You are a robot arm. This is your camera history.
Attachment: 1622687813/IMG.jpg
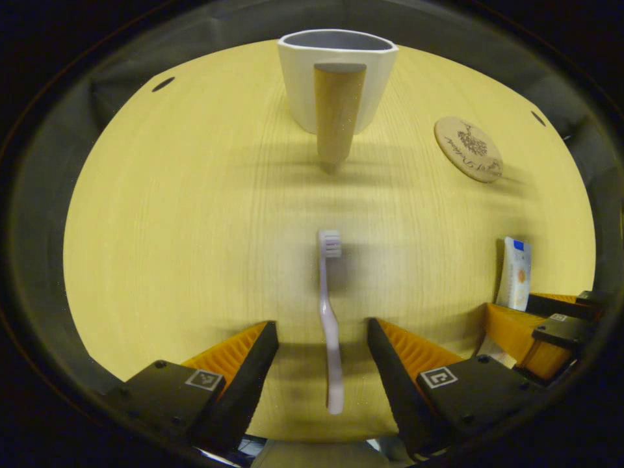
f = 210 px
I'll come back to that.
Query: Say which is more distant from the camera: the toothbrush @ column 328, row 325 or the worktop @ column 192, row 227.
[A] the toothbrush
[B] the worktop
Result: [B] the worktop
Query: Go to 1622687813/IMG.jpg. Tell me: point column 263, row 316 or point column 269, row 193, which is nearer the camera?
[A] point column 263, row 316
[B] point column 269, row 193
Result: [A] point column 263, row 316
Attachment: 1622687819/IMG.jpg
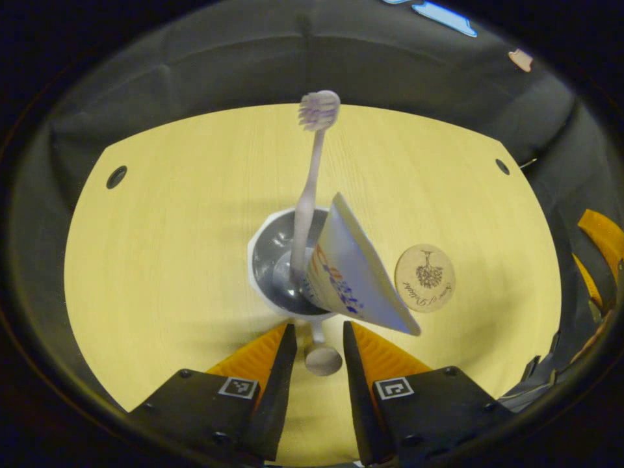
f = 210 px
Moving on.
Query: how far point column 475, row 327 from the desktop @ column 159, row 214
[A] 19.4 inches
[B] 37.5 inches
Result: [A] 19.4 inches
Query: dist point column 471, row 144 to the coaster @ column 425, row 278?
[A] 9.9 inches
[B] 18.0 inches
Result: [B] 18.0 inches
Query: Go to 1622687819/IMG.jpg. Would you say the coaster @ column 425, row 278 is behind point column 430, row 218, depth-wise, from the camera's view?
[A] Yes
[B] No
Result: [B] No
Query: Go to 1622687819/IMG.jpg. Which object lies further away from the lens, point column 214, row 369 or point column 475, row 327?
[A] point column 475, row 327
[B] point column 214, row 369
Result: [A] point column 475, row 327
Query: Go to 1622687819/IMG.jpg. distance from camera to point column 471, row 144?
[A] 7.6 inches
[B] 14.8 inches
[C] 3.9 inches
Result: [B] 14.8 inches
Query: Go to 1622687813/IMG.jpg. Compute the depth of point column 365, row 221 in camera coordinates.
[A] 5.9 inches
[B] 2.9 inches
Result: [A] 5.9 inches
